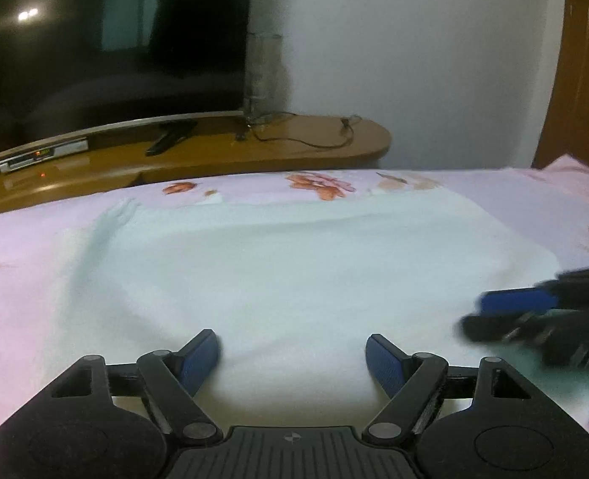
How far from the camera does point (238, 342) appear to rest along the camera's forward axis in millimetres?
158

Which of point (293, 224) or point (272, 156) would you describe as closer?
point (293, 224)

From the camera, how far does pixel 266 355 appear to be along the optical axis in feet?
0.500

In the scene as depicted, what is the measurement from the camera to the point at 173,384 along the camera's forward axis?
2.99 inches

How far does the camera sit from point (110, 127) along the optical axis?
62.7 centimetres

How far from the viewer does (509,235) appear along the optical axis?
29.0 cm

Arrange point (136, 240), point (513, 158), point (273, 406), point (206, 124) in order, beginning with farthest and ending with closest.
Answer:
1. point (513, 158)
2. point (206, 124)
3. point (136, 240)
4. point (273, 406)

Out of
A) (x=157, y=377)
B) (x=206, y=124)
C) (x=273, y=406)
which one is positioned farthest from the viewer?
(x=206, y=124)

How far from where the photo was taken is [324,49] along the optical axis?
0.894 m

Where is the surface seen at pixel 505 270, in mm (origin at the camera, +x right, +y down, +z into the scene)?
(186, 24, 233)

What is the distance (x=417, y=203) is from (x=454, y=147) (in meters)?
1.164

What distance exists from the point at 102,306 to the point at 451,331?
216mm

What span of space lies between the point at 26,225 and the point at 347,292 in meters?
0.307

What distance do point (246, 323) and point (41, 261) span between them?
0.178 m

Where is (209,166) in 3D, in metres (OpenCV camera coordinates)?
(-0.167, -0.147, 0.603)

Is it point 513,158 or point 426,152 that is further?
point 513,158

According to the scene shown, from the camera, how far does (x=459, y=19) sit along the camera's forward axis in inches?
35.87

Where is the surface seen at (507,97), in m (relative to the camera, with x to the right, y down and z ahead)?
(1.036, -0.713, 1.180)

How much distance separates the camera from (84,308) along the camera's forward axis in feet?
0.528

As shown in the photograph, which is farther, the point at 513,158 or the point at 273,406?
the point at 513,158

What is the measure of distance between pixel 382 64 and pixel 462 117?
48.4 cm

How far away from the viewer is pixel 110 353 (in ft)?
0.448

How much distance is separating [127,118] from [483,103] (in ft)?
4.621
